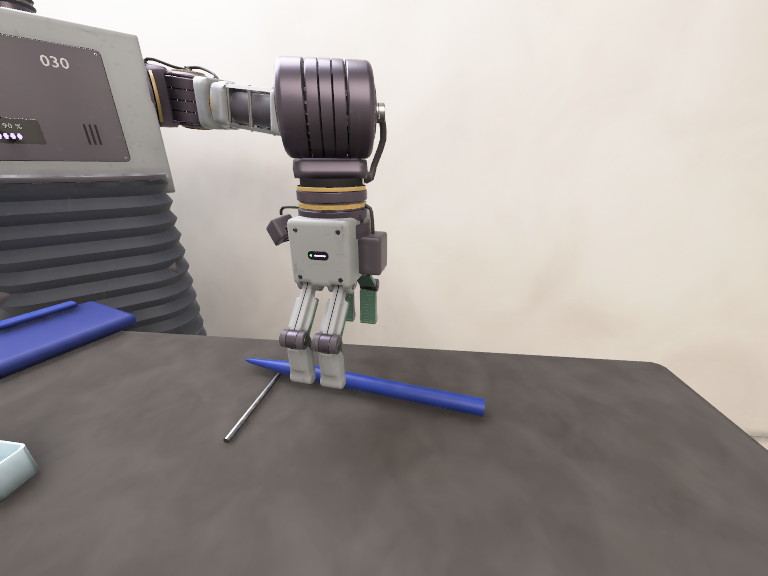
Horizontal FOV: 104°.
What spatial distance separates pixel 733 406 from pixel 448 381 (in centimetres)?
152.9

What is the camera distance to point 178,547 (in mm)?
204

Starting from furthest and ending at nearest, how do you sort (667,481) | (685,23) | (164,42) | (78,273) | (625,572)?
1. (164,42)
2. (685,23)
3. (78,273)
4. (667,481)
5. (625,572)

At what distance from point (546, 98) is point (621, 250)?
53.6cm

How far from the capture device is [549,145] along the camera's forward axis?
89.4 cm

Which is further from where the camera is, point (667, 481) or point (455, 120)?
point (455, 120)

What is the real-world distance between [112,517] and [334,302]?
22.5 cm

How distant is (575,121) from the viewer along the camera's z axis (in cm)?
86.5

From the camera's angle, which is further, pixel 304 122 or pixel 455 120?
pixel 455 120

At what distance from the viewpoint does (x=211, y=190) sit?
1047 millimetres

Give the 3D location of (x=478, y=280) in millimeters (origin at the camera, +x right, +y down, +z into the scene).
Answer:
(335, -27, 1071)

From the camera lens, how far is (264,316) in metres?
1.219

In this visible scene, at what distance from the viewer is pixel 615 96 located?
83.4 cm

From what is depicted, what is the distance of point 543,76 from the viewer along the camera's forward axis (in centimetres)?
83.3

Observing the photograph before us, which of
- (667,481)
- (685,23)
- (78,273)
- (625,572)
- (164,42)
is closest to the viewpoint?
(625,572)

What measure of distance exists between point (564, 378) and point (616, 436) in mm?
85

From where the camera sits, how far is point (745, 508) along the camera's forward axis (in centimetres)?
22.9

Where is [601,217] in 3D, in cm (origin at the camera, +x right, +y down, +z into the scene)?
(68.7, -22.3, 95.3)

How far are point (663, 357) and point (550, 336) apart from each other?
41.5 centimetres

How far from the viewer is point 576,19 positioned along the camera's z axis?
782 millimetres

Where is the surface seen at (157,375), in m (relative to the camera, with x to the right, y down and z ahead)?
(-0.278, 0.108, 0.371)

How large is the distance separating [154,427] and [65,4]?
1334 mm

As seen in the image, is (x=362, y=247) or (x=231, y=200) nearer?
(x=362, y=247)
